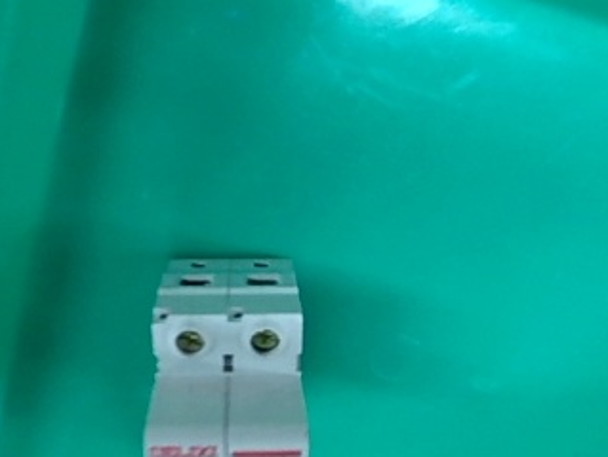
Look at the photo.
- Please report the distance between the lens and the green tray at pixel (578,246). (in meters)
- Its depth is about 0.219 m.
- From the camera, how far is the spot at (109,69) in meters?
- 0.193 m, roughly.
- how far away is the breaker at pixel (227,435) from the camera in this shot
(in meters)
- Depth: 0.160 m.
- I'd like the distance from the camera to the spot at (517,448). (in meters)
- The spot at (517,448) sits about 0.240 m away.
